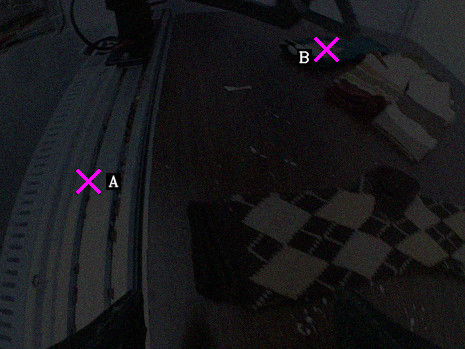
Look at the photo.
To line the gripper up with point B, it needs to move 0.151m to the right.
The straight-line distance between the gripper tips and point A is 0.175m.
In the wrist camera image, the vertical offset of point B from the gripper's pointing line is 0.135m up.
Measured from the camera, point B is 0.362m away.
